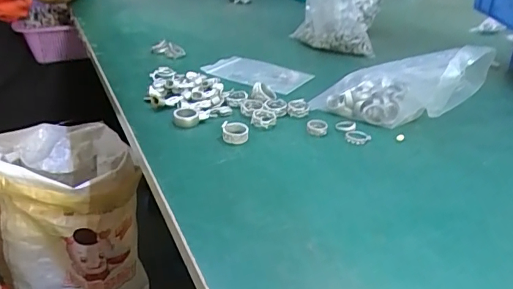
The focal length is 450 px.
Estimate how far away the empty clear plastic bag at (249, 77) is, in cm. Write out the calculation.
Opposite edges: (200, 67), (314, 77)
True span ≈ 14.8 cm
Apparent span = √((314 - 200)² + (77 - 67)²) = 114 px
Depth = focal length · true span / apparent span = 450 · 14.8 / 114 = 58.4 cm
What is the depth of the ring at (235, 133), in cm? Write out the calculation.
Opposite edges: (221, 133), (248, 133)
True span ≈ 2.6 cm
Apparent span = 248 - 221 = 27 px
Depth = focal length · true span / apparent span = 450 · 2.6 / 27 = 43.3 cm
